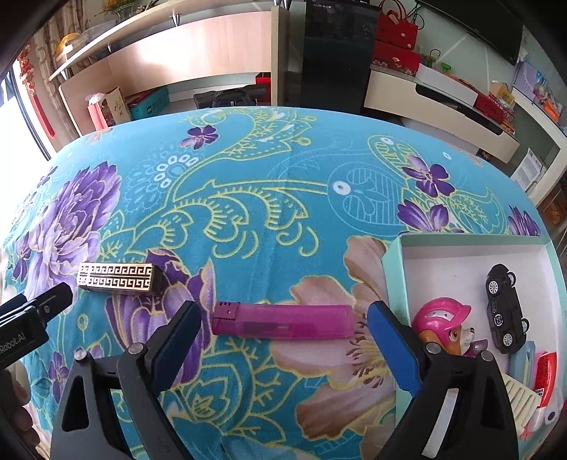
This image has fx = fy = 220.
<question>Is it the spot at x=319, y=68 or the pale green box at x=392, y=280 that's farther from the camera?
(A) the pale green box at x=392, y=280
(B) the spot at x=319, y=68</question>
<answer>B</answer>
<question>Which is farther from the spot the photo was taken from, the spot at x=383, y=185 or the pink-helmeted toy pup at x=445, y=326?
(A) the pink-helmeted toy pup at x=445, y=326
(B) the spot at x=383, y=185</question>
<answer>B</answer>
<question>Give me the depth of the long pink lighter at x=284, y=321.
(A) 11 cm
(B) 7 cm</question>
<answer>A</answer>
<question>How far does the camera sit from the spot at x=329, y=338?
(A) 5 cm
(B) 11 cm</question>
<answer>B</answer>
